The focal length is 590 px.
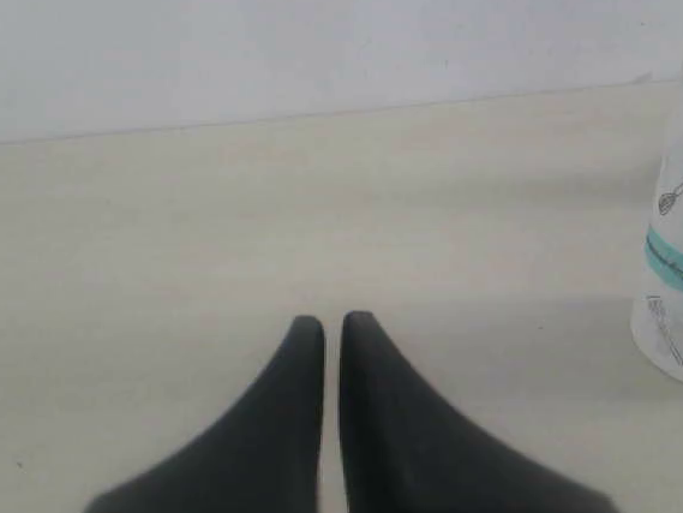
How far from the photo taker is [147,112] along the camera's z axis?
639 millimetres

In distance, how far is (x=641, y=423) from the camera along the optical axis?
0.310m

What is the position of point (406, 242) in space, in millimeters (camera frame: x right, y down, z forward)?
(49, -11, 449)

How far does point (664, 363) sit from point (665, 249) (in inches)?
2.73

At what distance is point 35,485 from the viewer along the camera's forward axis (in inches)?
12.14

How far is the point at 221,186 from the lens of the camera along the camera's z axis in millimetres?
541

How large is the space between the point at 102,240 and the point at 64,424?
0.185 meters

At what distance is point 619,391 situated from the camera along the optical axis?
32.6cm

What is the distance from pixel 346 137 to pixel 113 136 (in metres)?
0.265

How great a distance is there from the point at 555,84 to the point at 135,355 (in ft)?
1.696

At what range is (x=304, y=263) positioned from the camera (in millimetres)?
439

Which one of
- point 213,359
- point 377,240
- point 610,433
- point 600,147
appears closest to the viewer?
point 610,433

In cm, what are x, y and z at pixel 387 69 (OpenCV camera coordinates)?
(4.9, -20.0, 62.4)

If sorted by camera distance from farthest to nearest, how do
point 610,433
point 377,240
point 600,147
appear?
point 600,147 > point 377,240 > point 610,433

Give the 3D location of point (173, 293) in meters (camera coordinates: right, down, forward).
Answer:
(-0.120, 0.026, 0.423)

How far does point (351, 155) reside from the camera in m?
0.570

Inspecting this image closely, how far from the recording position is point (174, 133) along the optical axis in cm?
64.5

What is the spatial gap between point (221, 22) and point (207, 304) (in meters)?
0.322

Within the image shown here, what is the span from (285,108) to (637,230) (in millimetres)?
375

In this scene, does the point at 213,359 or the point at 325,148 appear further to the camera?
the point at 325,148

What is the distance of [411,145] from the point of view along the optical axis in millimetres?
576

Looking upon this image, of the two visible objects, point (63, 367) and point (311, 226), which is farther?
point (311, 226)

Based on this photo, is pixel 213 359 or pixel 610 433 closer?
pixel 610 433
